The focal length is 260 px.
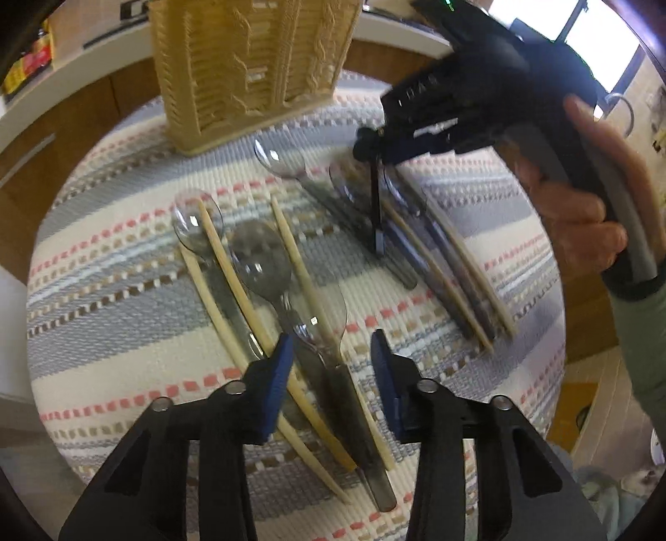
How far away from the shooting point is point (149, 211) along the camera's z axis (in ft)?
0.513

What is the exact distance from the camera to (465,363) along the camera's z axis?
0.541 feet

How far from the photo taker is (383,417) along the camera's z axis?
0.139 m

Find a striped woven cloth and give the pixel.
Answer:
(104,266)

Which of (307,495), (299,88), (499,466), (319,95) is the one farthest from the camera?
(319,95)

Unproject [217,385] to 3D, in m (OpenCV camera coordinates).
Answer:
(-0.066, 0.062, 0.126)

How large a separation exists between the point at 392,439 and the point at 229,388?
113 millimetres

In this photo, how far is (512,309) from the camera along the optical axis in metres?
0.197

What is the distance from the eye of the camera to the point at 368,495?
115mm

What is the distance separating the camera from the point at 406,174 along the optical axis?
0.228 m

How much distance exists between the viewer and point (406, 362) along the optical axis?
93 mm

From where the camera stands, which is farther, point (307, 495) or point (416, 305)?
point (416, 305)

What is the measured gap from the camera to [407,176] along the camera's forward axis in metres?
0.227

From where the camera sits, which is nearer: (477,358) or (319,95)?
(477,358)

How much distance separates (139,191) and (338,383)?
214 millimetres

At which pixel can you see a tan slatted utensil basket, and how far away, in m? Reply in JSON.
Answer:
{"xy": [250, 67], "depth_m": 0.144}

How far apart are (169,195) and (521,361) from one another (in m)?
0.333

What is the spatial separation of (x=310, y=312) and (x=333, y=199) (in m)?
0.091

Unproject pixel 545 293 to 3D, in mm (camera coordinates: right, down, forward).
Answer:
(247, 20, 221)
